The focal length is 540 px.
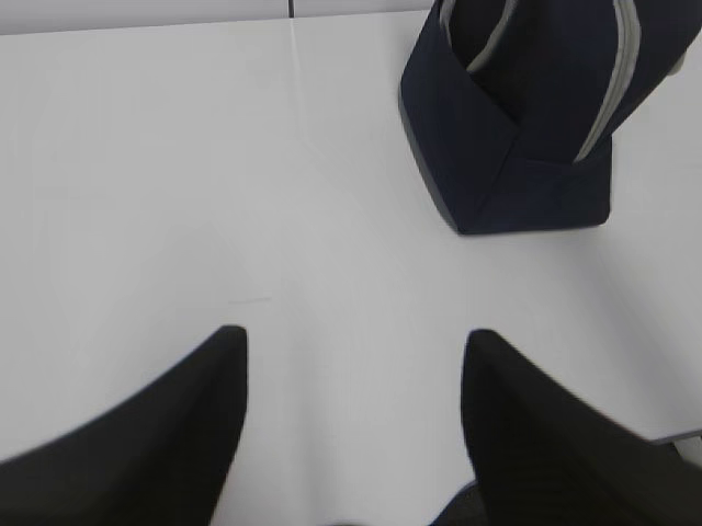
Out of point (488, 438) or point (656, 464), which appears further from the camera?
point (488, 438)

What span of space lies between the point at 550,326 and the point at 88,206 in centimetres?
39.7

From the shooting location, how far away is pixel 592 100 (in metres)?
0.362

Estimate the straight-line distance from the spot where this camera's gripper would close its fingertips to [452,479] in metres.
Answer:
0.258

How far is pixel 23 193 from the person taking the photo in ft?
1.572

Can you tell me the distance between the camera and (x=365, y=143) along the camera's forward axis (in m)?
0.542

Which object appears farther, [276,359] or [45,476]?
[276,359]

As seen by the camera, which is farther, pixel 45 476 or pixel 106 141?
pixel 106 141

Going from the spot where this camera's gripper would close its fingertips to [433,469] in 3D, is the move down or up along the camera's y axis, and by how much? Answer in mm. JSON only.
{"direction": "down", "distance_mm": 112}

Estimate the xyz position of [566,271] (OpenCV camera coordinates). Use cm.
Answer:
(17.8, 2.3, 44.9)

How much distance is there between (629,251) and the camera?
1.522ft

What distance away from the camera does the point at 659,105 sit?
23.47 inches

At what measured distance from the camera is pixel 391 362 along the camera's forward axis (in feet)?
1.285

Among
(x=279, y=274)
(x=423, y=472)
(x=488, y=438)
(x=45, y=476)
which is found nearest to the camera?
(x=45, y=476)

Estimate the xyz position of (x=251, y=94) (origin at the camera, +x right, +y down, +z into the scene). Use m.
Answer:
(-0.108, -0.162, 0.585)

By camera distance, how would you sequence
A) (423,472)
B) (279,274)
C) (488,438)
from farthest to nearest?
1. (279,274)
2. (423,472)
3. (488,438)

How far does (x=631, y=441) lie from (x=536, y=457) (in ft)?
0.043

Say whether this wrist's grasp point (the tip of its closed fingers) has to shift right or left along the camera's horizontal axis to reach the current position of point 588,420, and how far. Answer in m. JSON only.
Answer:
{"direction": "right", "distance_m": 0.033}

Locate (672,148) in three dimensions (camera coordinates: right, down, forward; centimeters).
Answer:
(32.6, -9.7, 55.2)

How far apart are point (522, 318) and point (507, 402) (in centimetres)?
34.3

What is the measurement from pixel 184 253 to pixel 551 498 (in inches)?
15.99

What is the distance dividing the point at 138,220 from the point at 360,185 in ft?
0.650

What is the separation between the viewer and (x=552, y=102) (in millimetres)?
368

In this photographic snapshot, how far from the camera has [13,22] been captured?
63.7cm

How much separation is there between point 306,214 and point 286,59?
0.243m

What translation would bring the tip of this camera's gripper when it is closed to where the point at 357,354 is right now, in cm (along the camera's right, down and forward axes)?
(0.2, 4.9, 27.4)

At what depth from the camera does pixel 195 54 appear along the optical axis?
24.76 inches
